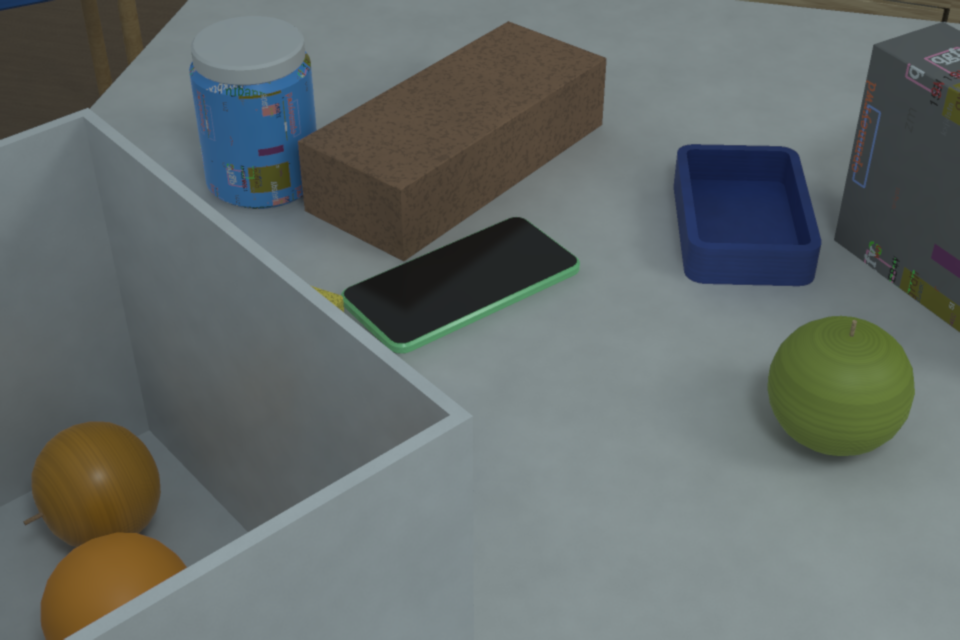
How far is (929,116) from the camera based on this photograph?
0.854m

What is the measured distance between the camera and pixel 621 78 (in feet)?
3.799

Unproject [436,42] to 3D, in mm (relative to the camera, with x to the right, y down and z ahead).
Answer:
(-39, -246, 1208)

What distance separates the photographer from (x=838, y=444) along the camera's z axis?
772 mm

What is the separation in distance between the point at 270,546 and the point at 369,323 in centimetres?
42.9

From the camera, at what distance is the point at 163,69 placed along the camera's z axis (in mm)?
1170

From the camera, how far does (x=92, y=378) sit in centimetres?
77.0

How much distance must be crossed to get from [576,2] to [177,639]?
925 mm

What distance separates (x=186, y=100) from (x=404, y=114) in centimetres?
23.5

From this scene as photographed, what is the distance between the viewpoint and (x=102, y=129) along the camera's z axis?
26.47 inches

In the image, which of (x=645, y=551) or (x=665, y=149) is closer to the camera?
(x=645, y=551)

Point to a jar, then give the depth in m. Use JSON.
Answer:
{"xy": [252, 109], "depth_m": 0.947}

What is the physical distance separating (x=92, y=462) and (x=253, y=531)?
268 millimetres

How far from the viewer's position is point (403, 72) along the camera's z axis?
3.826ft

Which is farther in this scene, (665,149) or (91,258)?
(665,149)

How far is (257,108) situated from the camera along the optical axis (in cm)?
94.7

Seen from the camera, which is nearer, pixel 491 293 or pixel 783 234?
pixel 491 293

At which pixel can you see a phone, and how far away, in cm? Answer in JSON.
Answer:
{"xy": [458, 284], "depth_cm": 92.2}

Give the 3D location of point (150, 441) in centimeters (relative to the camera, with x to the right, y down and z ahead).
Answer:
(-19.6, 7.2, 81.2)
